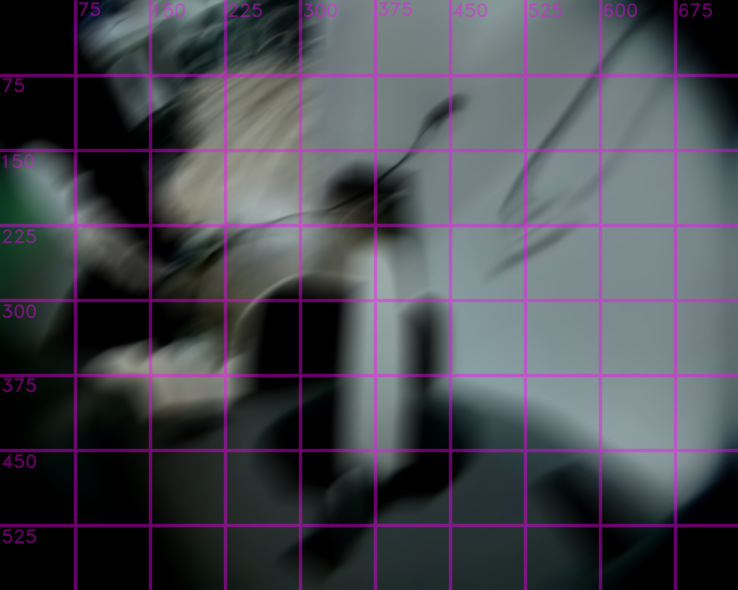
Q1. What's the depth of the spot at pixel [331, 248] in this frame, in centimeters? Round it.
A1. About 48 cm from the camera.

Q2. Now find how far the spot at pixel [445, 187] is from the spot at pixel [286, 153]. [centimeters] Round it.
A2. approx 66 cm

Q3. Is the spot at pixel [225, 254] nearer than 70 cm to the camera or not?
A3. Yep

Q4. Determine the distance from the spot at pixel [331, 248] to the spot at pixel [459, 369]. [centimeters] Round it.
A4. It's about 42 cm.

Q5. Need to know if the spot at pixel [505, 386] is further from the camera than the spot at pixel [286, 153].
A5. Nope

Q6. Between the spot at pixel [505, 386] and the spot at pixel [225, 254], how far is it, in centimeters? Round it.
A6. Estimated: 65 cm.

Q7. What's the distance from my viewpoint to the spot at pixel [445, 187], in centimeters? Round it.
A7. It's about 28 cm away.

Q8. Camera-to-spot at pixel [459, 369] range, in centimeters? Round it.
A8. Its depth is about 21 cm.

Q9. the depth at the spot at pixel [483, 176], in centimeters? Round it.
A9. 18 cm or so.

